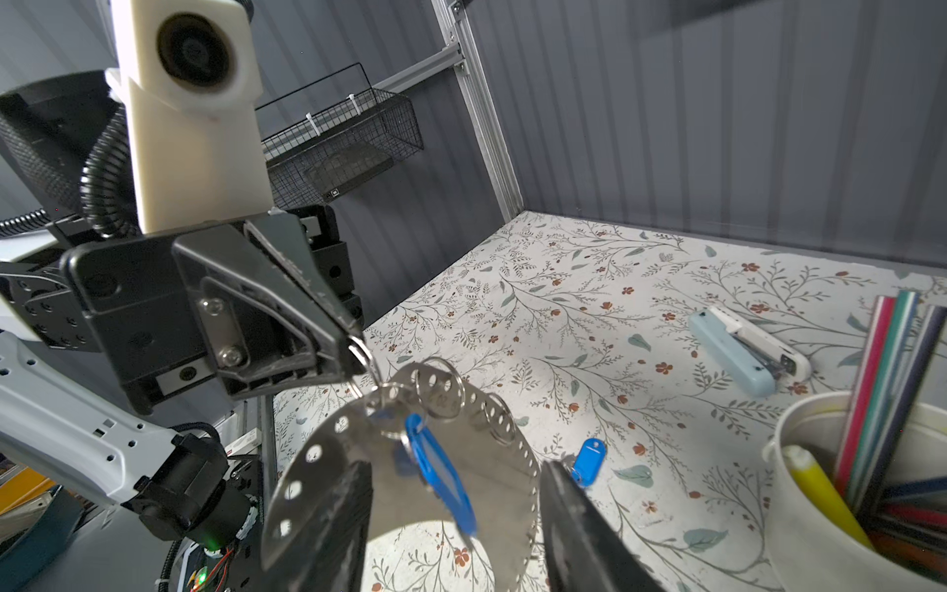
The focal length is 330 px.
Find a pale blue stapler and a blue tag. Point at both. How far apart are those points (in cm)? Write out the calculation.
Pale blue stapler: pixel (751, 354), depth: about 32.7 cm
Blue tag: pixel (590, 459), depth: about 33.4 cm
Difference in the image plane: about 18.6 cm
Depth difference = 33.4 - 32.7 = 0.7 cm
Distance = sqrt(difference in the image plane^2 + depth difference^2) = sqrt(18.6^2 + 0.7^2) = 18.6 cm
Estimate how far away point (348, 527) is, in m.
0.071
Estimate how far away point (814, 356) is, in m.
0.326
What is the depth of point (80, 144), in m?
0.153
